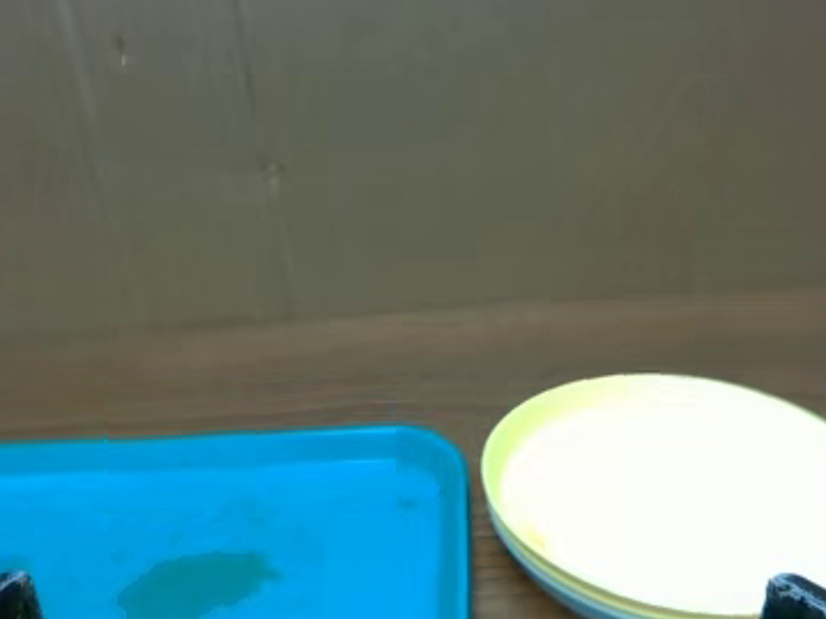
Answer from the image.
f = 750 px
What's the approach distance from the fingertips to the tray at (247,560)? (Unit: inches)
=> Around 8.8 in.
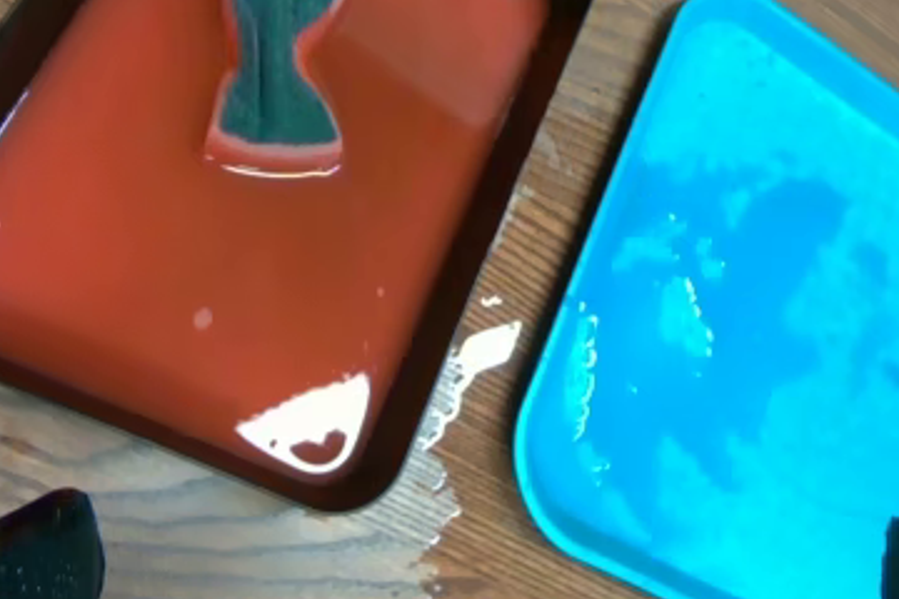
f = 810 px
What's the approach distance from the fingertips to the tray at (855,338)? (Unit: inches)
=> Around 11.4 in.
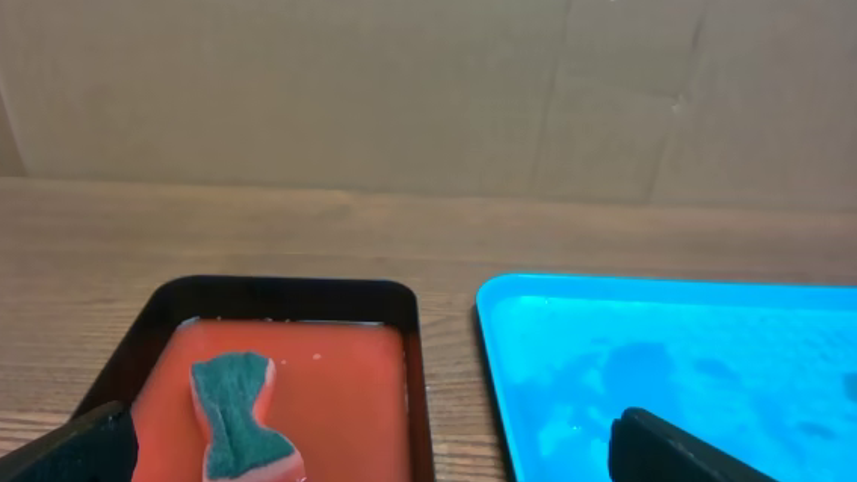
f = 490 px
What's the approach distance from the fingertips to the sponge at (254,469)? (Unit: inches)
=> Around 3.9 in.
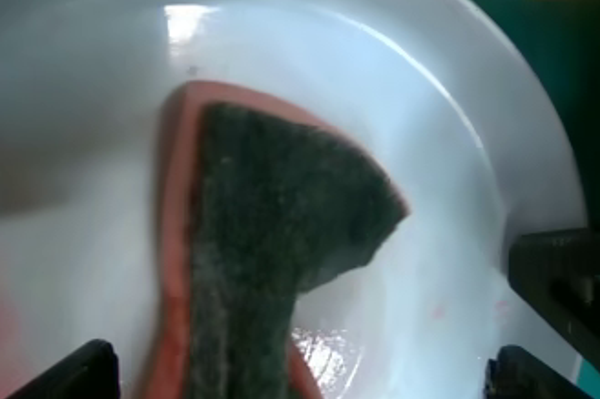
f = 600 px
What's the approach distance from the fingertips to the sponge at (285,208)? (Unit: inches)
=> Around 1.0 in.
